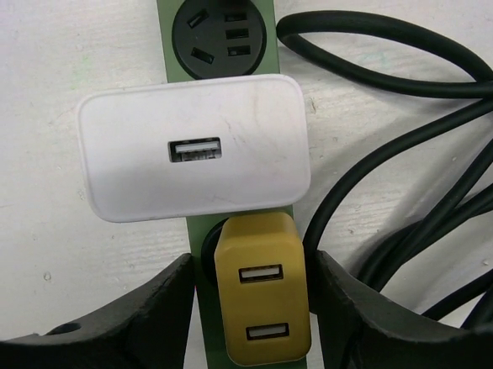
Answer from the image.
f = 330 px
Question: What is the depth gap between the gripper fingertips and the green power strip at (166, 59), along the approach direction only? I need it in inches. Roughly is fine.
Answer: approx. 2 inches

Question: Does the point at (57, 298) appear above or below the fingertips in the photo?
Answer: below

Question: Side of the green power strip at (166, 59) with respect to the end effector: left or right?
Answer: left

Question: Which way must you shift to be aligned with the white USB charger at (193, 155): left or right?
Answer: left

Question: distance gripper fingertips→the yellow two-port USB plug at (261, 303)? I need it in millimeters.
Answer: approx. 47 millimeters

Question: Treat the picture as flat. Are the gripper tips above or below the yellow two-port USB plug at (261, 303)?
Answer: above

